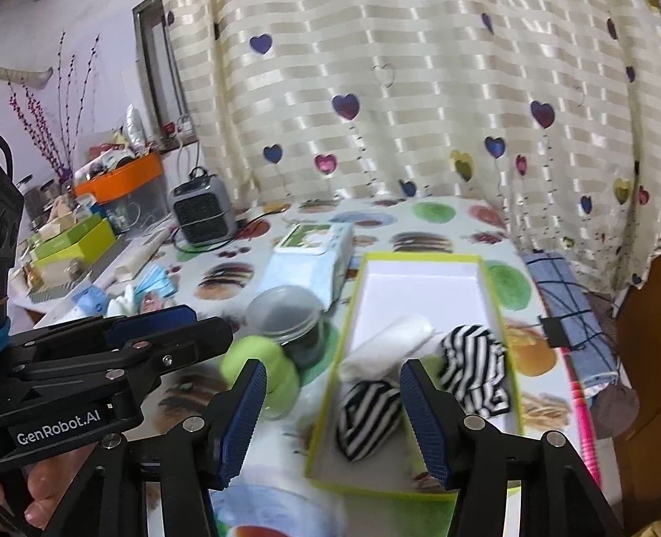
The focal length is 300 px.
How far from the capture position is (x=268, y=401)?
0.210 metres

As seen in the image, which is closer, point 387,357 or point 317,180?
point 387,357

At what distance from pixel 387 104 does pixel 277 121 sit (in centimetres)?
24.6

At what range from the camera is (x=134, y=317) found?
5.50 inches

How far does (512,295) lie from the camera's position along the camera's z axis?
1.039 feet

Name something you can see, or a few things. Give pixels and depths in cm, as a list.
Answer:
- wipes pack [313, 263]: 32.6 cm
- white roll [392, 342]: 23.9 cm
- lime-edged box [486, 277]: 30.8 cm
- green ball [249, 348]: 22.5 cm
- lidded jar [285, 315]: 25.7 cm

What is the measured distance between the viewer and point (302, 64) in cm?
53.3

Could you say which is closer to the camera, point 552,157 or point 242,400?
point 242,400

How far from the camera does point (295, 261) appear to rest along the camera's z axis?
0.329 metres

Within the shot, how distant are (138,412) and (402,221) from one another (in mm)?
510

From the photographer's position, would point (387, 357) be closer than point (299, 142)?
Yes

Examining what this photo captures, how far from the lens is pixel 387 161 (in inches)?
24.88

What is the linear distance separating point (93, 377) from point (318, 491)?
7.08 inches

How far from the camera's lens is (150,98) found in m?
0.660

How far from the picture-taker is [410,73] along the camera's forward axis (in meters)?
0.492

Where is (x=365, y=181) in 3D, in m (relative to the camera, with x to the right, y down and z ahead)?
(0.083, -0.206, 0.677)

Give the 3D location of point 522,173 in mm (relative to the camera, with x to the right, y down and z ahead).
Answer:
(436, -227, 545)

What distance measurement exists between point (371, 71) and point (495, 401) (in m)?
0.595
